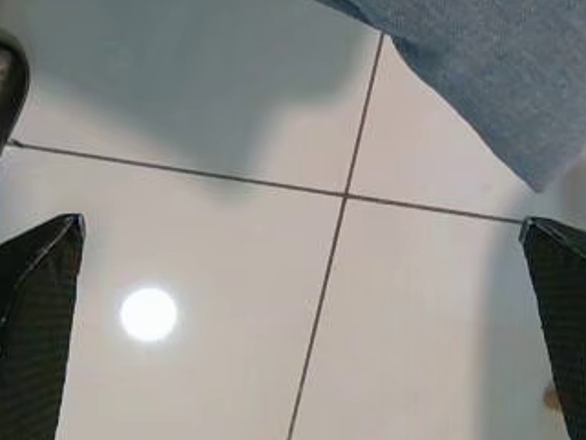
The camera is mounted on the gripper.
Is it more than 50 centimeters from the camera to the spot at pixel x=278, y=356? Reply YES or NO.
YES
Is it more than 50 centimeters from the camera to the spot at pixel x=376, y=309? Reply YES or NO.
YES
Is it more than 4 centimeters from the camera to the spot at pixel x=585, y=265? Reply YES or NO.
YES
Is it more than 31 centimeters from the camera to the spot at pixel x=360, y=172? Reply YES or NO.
YES
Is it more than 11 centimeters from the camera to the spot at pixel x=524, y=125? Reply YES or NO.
YES
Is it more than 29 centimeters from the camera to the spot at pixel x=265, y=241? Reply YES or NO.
YES
